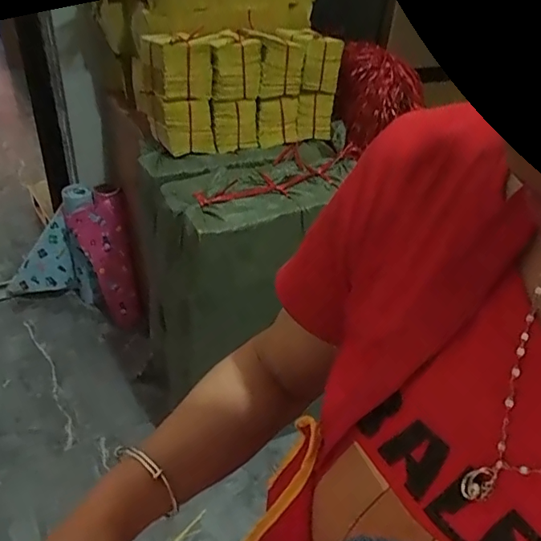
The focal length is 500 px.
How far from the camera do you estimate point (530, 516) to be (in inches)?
6.76

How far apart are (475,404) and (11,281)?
7.291 feet

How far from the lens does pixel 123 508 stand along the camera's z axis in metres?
0.304

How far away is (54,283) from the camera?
2079 mm

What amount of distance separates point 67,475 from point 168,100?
44.16 inches

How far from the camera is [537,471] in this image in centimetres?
17.2

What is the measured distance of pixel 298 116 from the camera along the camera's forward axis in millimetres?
1402

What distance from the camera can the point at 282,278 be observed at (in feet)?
1.119

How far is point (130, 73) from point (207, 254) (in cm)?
77.1

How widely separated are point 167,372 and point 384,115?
1.129 m

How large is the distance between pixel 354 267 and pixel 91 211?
5.650ft

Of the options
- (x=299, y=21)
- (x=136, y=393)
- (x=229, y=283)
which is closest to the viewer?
(x=229, y=283)

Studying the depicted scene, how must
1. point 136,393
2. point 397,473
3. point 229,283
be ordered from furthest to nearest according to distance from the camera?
point 136,393 → point 229,283 → point 397,473

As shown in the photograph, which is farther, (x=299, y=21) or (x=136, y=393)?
(x=136, y=393)

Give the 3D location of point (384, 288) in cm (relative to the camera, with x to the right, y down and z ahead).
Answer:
(5.6, 0.9, 24.5)

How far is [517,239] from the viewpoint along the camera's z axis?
7.53 inches

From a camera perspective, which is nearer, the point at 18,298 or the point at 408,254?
the point at 408,254

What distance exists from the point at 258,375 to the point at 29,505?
1.345 meters

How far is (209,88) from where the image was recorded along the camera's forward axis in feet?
4.141

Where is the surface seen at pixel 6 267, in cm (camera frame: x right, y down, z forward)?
(-116.1, -1.2, 220.1)

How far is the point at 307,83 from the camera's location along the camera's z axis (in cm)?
137.9

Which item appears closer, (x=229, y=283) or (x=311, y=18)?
(x=229, y=283)

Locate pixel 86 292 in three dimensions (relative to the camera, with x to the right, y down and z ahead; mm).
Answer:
(-786, 94, 2134)
